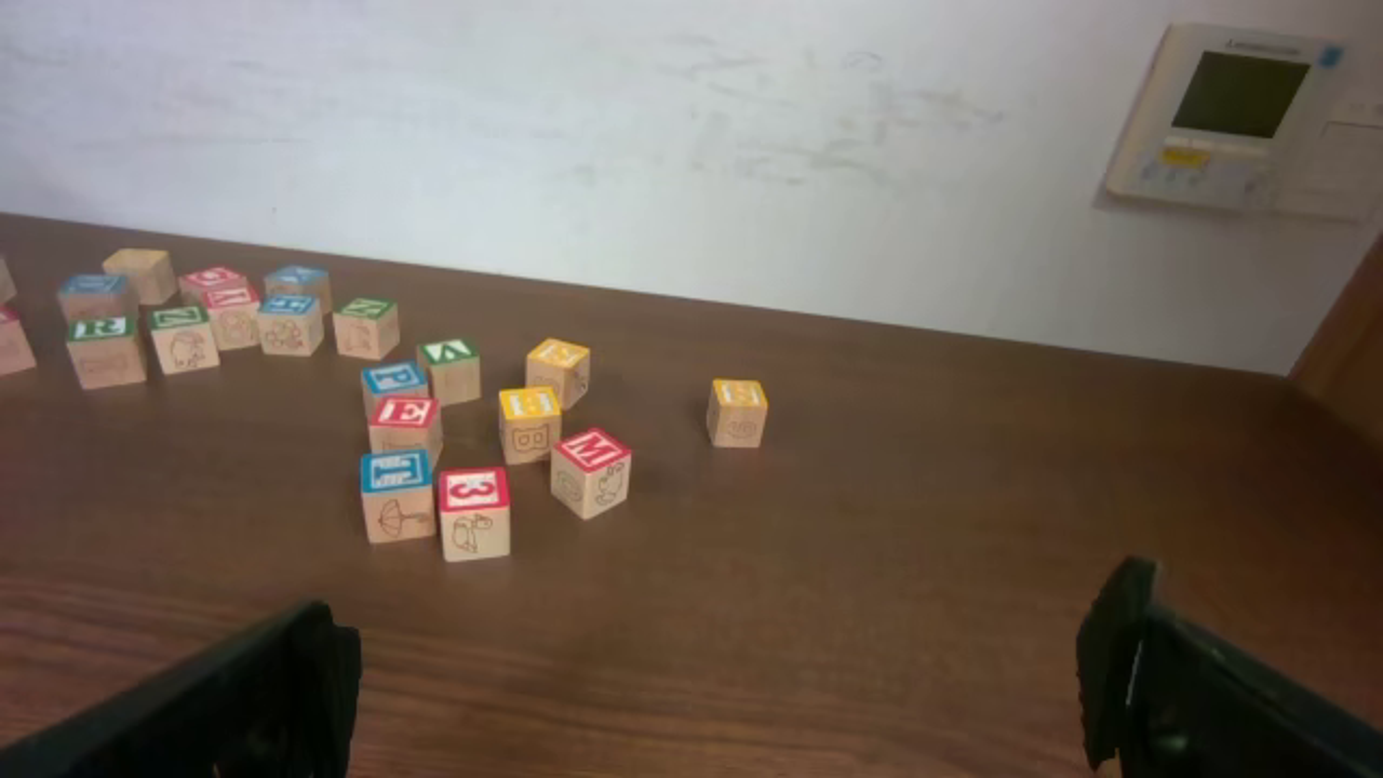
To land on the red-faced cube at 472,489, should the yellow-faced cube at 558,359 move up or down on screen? down
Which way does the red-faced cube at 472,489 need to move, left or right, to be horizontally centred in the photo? right
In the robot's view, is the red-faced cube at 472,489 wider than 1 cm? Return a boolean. true
